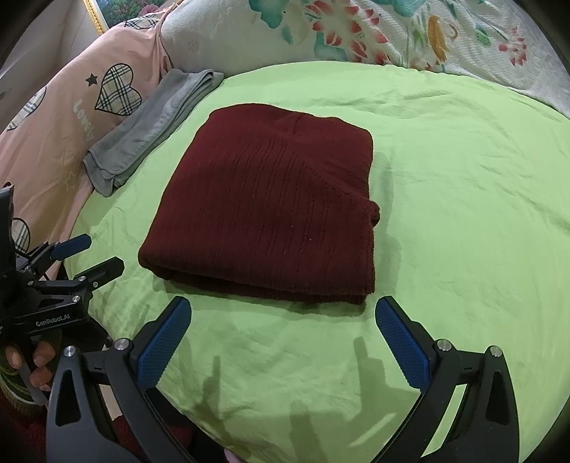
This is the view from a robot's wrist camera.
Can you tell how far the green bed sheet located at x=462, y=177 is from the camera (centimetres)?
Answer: 19
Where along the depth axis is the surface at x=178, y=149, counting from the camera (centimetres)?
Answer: 42
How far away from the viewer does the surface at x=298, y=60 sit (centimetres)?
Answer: 46
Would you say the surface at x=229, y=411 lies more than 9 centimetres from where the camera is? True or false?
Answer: True.
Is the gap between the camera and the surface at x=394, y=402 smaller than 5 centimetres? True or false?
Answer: False.
